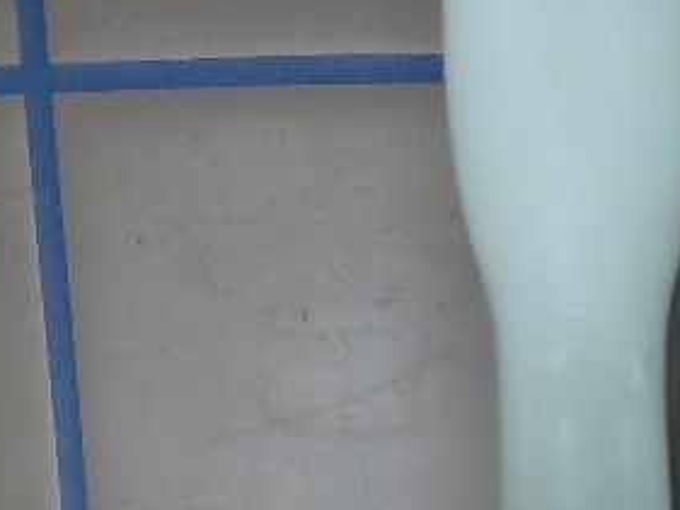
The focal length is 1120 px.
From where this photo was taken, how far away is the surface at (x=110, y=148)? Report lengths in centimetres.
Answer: Roughly 41.7 cm.
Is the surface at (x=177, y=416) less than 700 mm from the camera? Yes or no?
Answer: Yes.
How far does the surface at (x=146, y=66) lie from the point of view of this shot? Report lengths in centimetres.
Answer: Roughly 41.1 cm.
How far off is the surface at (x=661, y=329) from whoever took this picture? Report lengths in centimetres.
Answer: Roughly 14.2 cm.
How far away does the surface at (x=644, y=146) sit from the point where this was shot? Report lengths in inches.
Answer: Roughly 5.4 in.
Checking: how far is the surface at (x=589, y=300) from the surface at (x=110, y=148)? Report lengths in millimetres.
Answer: Roughly 302 mm.
